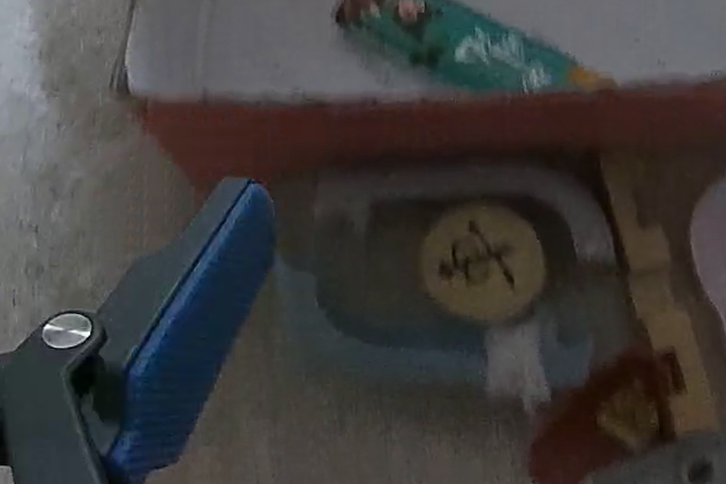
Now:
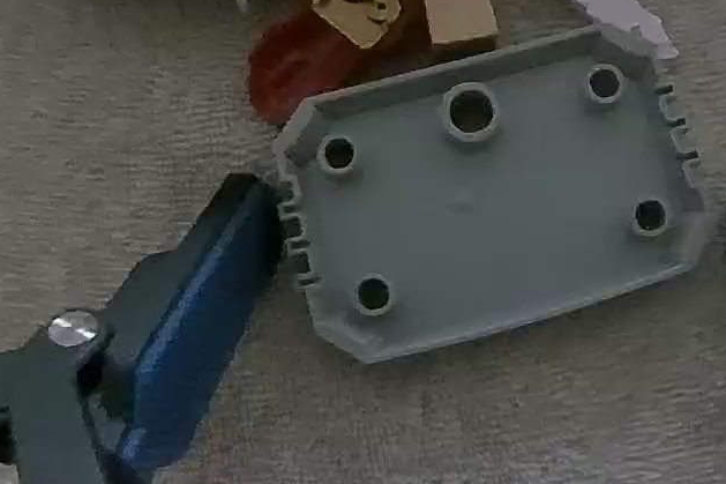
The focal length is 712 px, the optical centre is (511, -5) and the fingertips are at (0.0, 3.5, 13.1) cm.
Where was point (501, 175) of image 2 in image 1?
out of view
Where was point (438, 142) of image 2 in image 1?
out of view
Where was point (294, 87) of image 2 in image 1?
[571, 465]
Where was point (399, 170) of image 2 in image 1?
out of view
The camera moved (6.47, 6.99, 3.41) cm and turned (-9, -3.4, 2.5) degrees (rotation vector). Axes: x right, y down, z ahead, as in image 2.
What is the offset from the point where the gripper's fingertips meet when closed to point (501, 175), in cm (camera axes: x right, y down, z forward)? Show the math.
Same point in image 1: out of view, so can't triangulate
Depth by eye ~ 11.4 cm
Right of the camera = (x - centre x) * depth / focal length = (501 - 511) * 11.4 / 712 = -0.2 cm
Down from the camera = (y - centre y) * depth / focal length = (175 - (-5)) * 11.4 / 712 = 2.9 cm
Offset = (right, down, depth) - fingertips = (-0.2, 2.9, 11.4) - (0.0, 3.5, 13.1) = (-0.2, -0.6, -1.7) cm
Is that point where the fingertips would close? yes
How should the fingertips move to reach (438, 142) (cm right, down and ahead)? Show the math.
Same point in image 1: out of view, so can't triangulate
Depth by eye ~ 11.6 cm
Right of the camera = (x - centre x) * depth / focal length = (438 - 511) * 11.6 / 712 = -1.2 cm
Down from the camera = (y - centre y) * depth / focal length = (142 - (-5)) * 11.6 / 712 = 2.4 cm
Offset = (right, down, depth) - fingertips = (-1.2, 2.4, 11.6) - (0.0, 3.5, 13.1) = (-1.2, -1.1, -1.5) cm
Is that point where the fingertips would close? maybe
